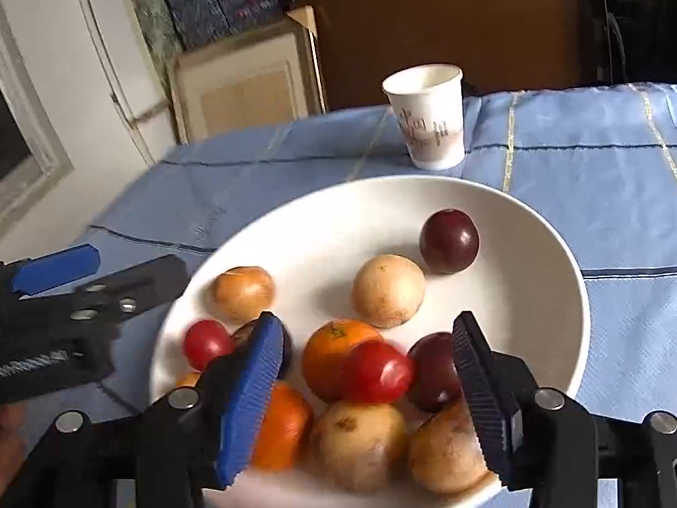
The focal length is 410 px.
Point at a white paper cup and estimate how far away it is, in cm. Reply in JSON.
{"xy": [423, 94], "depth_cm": 33.3}
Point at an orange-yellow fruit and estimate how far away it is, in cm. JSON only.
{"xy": [327, 347], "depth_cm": 18.9}
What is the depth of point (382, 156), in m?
0.432
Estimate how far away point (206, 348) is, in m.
0.211
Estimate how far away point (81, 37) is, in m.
1.078
